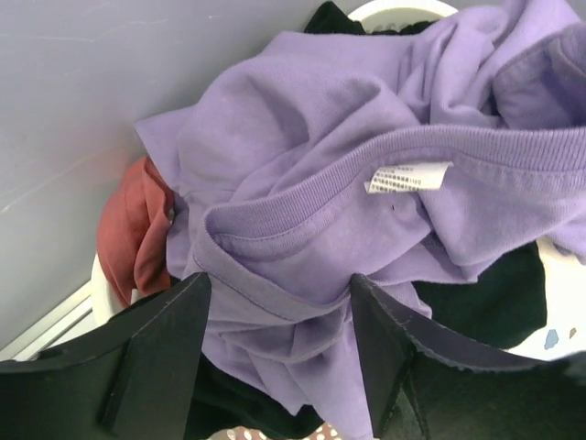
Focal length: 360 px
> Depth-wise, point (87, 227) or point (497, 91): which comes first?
point (497, 91)
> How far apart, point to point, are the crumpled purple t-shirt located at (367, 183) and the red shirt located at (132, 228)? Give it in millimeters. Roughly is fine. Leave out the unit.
152
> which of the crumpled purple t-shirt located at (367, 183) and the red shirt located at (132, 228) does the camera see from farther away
red shirt
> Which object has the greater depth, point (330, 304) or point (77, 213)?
point (77, 213)
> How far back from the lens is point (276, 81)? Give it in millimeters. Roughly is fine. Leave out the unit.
136
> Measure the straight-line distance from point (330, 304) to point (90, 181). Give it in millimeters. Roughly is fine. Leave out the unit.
161
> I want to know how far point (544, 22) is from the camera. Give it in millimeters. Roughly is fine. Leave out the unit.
144
